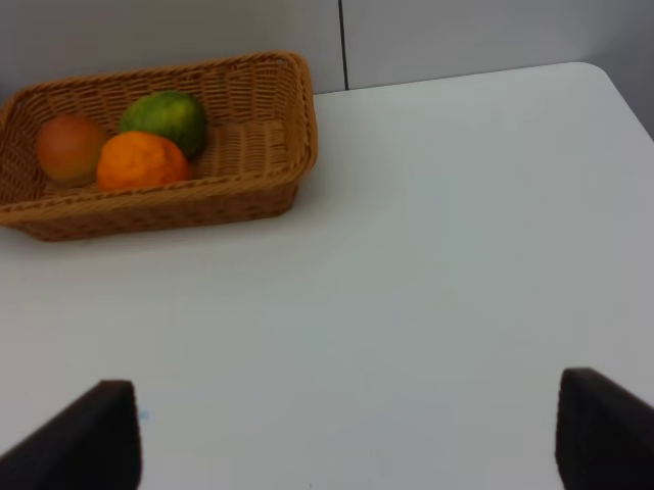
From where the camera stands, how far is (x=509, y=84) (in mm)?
653

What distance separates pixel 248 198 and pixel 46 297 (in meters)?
0.187

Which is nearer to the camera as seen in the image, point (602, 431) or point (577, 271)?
point (602, 431)

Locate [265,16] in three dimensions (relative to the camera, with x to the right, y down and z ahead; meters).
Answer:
(-0.058, -0.219, 0.585)

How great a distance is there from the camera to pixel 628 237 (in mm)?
493

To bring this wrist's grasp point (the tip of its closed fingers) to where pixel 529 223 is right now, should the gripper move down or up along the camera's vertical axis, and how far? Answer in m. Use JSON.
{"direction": "up", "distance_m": 0.053}

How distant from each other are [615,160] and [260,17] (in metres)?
0.351

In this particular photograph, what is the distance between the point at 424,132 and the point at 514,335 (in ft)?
0.819

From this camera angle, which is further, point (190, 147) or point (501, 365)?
point (190, 147)

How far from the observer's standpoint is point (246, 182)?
1.583 feet

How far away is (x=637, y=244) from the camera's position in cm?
48.7

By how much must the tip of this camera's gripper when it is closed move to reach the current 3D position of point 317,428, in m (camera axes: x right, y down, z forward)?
(-0.011, 0.088, 0.289)

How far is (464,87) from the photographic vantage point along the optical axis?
0.657 m

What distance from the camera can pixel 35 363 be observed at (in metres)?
0.470

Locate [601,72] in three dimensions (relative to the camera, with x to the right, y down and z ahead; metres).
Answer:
(0.287, -0.184, 0.650)

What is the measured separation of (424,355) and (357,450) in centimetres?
8.4

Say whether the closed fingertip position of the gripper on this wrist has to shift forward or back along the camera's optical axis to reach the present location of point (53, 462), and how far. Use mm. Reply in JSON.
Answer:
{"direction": "back", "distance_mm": 25}

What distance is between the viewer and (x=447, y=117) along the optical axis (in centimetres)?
62.5

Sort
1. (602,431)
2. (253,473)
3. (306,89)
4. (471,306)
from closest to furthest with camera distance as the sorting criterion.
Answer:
1. (602,431)
2. (253,473)
3. (471,306)
4. (306,89)

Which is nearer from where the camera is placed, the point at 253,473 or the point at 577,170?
the point at 253,473

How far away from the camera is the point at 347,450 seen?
1.299ft

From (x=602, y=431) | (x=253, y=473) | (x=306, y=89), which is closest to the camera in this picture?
(x=602, y=431)

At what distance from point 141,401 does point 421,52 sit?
43.0 centimetres

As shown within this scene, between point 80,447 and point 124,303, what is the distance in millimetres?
418

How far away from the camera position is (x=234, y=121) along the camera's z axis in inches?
24.80

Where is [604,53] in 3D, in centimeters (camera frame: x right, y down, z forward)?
(29.0, -20.4, 64.8)

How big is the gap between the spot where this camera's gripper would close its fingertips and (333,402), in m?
0.310
